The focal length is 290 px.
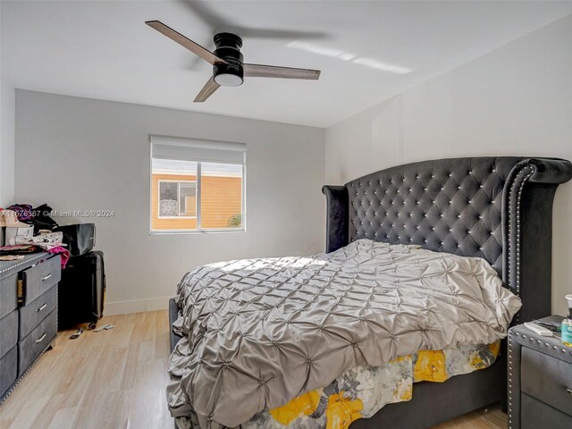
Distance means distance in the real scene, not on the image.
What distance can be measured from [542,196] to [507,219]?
9.8 inches

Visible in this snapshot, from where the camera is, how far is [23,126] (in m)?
3.03

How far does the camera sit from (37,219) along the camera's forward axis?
2.94 metres

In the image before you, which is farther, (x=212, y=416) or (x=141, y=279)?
(x=141, y=279)

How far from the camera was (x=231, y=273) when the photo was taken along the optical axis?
7.83ft

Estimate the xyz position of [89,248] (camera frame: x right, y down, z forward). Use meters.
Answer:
(-2.08, 0.36, 3.08)

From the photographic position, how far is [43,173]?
3.11 meters

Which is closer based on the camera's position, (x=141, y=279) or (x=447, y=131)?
(x=447, y=131)

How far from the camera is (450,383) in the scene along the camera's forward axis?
1.62 m

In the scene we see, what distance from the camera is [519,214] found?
181 centimetres

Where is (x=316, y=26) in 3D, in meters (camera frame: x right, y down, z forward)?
(0.21, -1.25, 1.94)

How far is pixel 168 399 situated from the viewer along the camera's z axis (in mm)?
1254

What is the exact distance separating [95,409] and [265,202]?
283 cm

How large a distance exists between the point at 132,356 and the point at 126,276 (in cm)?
122

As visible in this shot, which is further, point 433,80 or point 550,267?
point 433,80

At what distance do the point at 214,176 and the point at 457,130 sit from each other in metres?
2.83

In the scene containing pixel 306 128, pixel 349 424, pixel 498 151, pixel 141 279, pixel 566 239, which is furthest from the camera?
pixel 306 128

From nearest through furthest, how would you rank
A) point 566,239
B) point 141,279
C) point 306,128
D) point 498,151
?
point 566,239 → point 498,151 → point 141,279 → point 306,128

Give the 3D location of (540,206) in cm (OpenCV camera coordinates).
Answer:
(160, -5, 183)

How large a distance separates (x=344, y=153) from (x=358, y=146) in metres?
0.32

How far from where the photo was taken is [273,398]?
3.69 ft

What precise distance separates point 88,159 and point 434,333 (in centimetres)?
369

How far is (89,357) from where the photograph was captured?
7.95 ft
